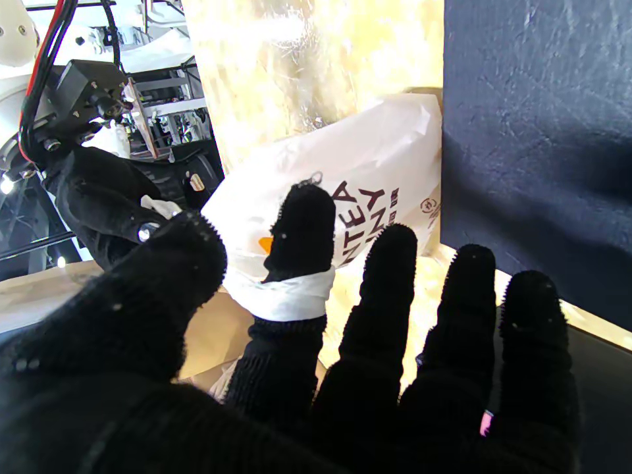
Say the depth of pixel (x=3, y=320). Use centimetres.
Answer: I'd say 74.6 cm.
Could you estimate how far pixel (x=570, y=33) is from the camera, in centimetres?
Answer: Pixel (x=570, y=33) sits about 11.9 cm away.
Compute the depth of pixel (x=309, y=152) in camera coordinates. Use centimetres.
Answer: 15.7 cm.
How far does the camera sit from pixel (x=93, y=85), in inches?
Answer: It's 9.8 in away.
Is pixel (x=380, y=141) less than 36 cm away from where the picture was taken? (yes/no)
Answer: Yes
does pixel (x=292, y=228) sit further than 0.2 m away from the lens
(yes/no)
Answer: No
